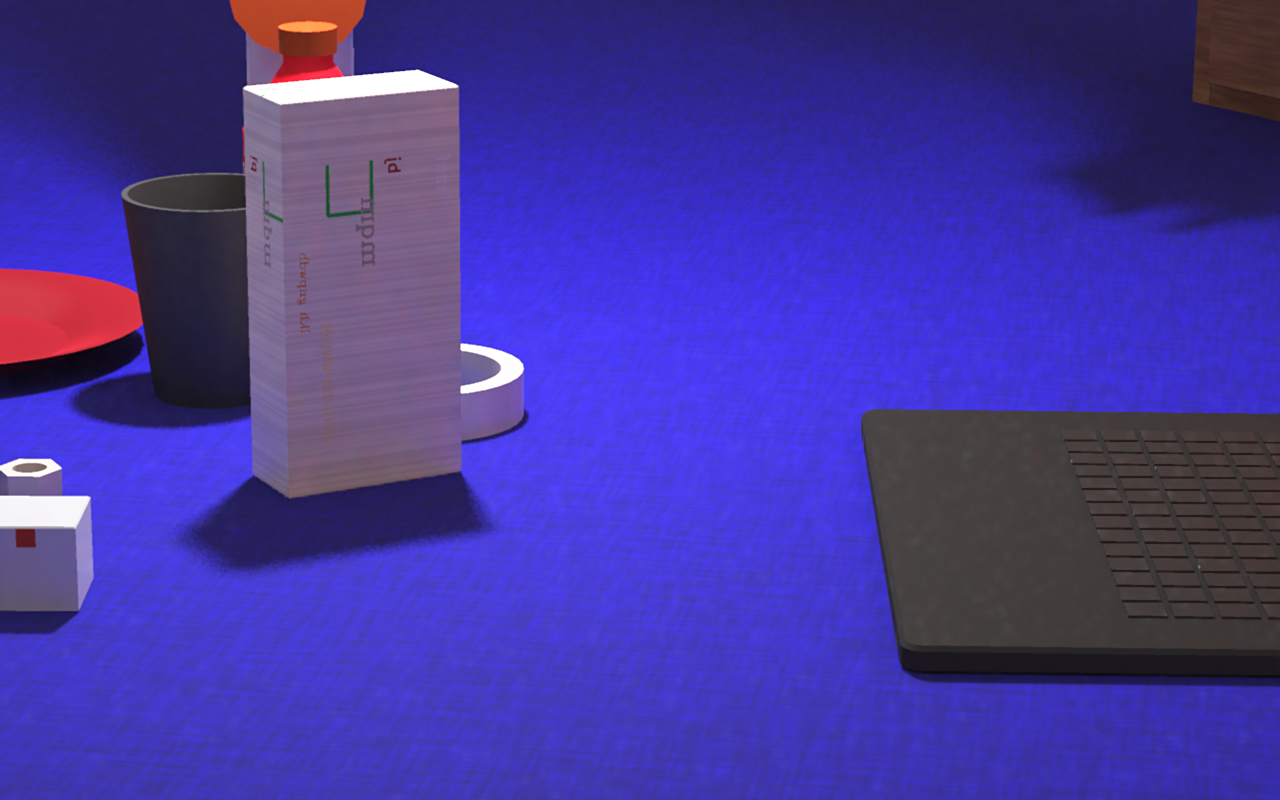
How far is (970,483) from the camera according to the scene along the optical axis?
5.123 ft

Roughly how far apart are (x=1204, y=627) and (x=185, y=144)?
1116mm

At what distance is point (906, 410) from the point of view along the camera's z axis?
1675 millimetres

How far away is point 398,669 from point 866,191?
2.969ft

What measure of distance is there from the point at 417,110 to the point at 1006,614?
36.9cm

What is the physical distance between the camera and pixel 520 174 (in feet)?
7.34

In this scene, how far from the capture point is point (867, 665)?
136.8 cm

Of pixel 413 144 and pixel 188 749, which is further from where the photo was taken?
pixel 413 144

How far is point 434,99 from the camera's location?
5.101 ft

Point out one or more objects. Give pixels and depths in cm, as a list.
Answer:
- nut (31, 478): 155.6 cm

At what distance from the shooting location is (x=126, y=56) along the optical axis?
263.1 cm

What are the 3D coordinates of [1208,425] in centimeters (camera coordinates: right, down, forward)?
(27.6, 1.2, 165.4)

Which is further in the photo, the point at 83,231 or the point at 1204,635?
the point at 83,231

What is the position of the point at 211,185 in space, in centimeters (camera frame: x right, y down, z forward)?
(-22.0, -11.0, 175.1)

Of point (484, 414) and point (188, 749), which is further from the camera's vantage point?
point (484, 414)

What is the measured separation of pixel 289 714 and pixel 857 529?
328mm

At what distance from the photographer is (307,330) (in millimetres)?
1552

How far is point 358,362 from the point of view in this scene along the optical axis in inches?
61.78
